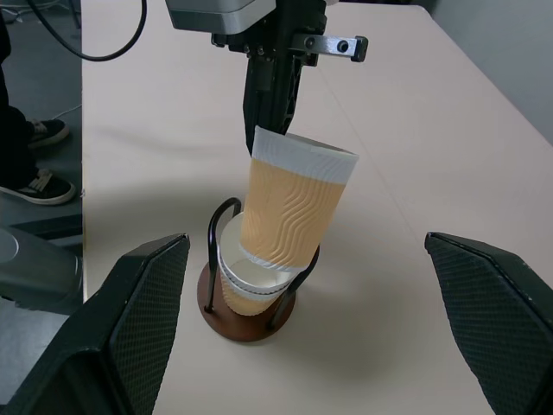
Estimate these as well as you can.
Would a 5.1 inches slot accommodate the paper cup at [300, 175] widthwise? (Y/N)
Y
